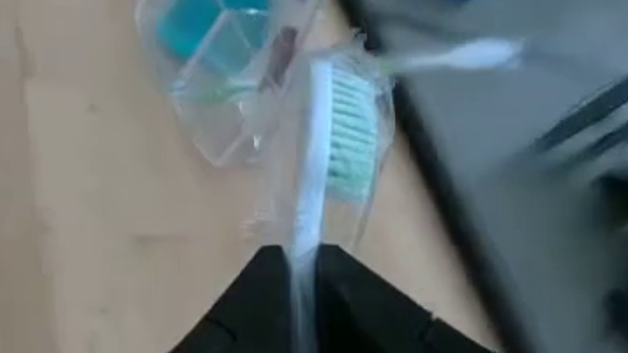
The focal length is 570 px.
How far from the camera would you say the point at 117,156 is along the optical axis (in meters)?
0.304

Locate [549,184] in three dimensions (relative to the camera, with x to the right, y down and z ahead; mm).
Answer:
(991, 33, 2571)

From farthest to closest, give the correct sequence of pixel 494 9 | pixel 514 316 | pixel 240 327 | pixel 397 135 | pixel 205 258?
pixel 494 9 > pixel 397 135 > pixel 514 316 > pixel 205 258 > pixel 240 327

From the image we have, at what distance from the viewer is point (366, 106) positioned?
119mm

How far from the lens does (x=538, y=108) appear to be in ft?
9.591

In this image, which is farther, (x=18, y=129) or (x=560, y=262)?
(x=560, y=262)

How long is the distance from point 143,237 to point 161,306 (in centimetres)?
3.7

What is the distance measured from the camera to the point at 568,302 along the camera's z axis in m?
2.155

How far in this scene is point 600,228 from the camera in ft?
8.616

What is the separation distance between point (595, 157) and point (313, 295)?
10.531 feet

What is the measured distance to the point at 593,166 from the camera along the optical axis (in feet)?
9.676

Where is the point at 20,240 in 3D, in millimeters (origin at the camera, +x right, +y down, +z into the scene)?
(-135, 30, 248)

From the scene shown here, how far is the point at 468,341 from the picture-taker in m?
0.072

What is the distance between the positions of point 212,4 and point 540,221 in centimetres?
223.6

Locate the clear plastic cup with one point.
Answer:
(217, 13)

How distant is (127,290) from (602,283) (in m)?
2.458

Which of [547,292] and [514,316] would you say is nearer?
[514,316]

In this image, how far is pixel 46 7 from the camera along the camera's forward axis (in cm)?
32.5
